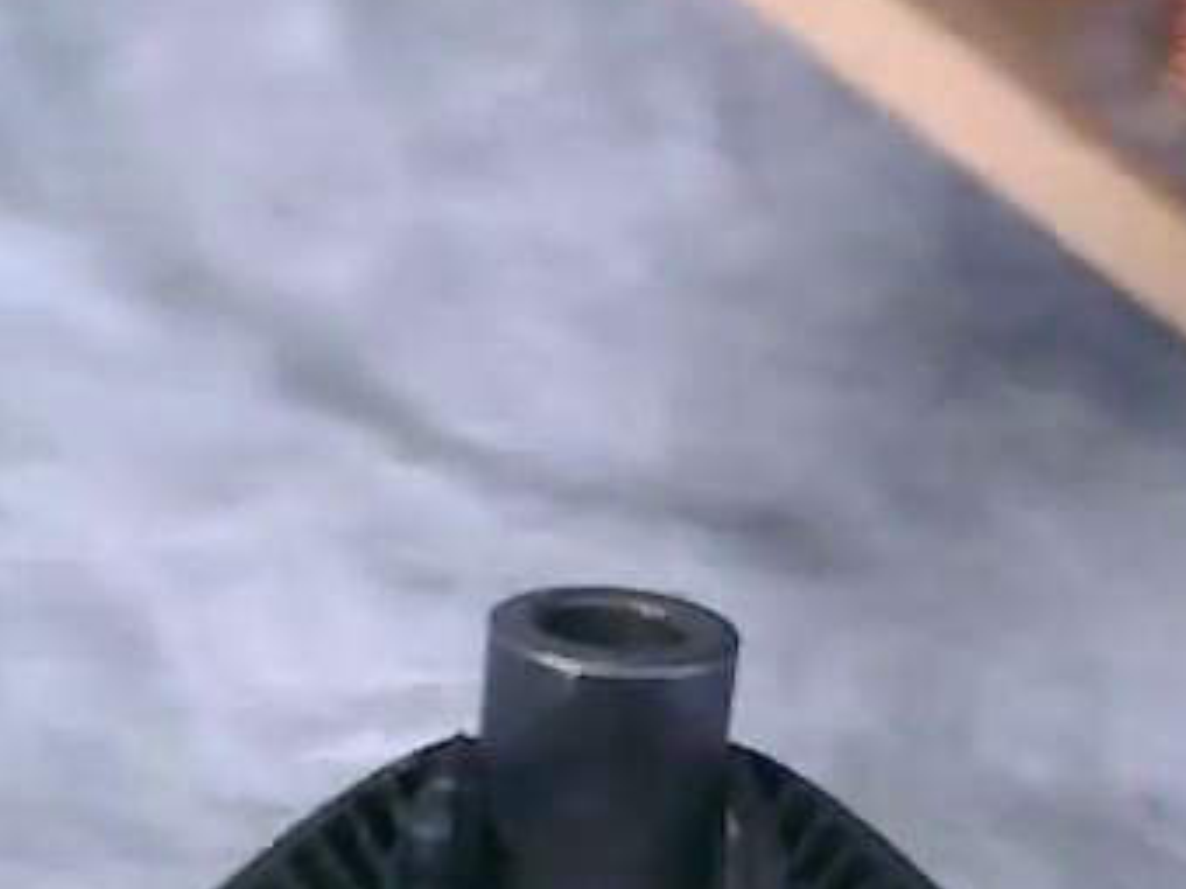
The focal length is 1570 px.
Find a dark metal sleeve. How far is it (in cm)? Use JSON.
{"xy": [606, 680], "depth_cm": 11.6}
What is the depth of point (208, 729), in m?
0.17
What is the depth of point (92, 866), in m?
0.18
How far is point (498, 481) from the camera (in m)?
0.17
